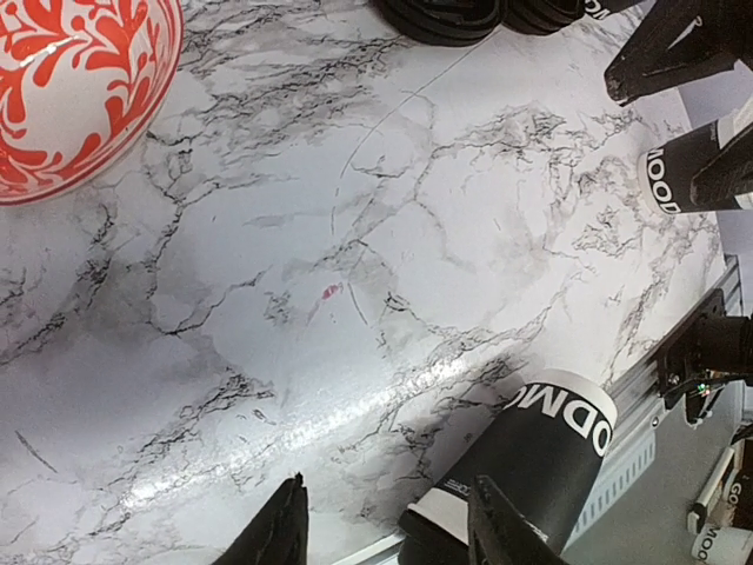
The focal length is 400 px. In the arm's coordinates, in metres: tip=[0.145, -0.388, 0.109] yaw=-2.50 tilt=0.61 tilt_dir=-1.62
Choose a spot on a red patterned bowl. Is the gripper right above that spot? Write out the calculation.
Red patterned bowl: at (87, 65)
Where the gripper would land: (303, 404)
Error right in the image ≈ -0.116 m
Error up in the image ≈ 0.164 m
Image right, in the arm's axes = (cos(yaw), sin(yaw)) = (cos(-2.50), sin(-2.50)) = (-0.801, -0.598)
Image up, in the arm's axes = (-sin(yaw), cos(yaw)) = (0.598, -0.801)
Move = error right × image right + error up × image up = -0.116 × (-0.801, -0.598) + 0.164 × (0.598, -0.801) = (0.191, -0.062) m
Goal = tip + move = (0.145, -0.388) + (0.191, -0.062) = (0.336, -0.450) m
Length of the move = √(0.191² + (-0.062)²) = 0.201 m
Lined up (within 0.02 m)? 0.201 ≥ 0.02, so no
